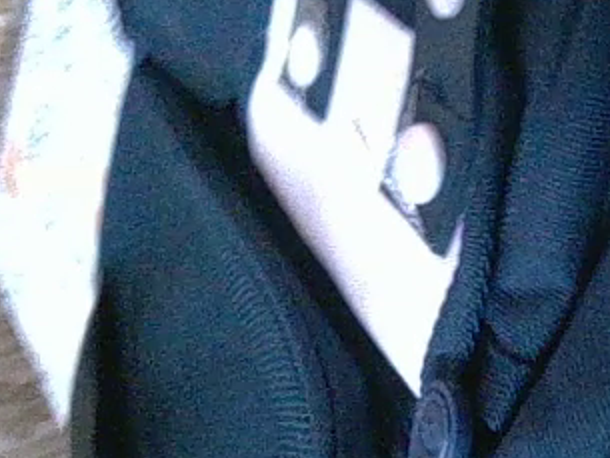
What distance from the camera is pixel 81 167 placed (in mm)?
579

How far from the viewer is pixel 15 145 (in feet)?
2.22

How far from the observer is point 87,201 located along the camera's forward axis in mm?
587

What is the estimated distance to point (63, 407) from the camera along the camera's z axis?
0.77 metres

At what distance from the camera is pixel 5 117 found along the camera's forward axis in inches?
26.90

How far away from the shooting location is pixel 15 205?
2.357ft
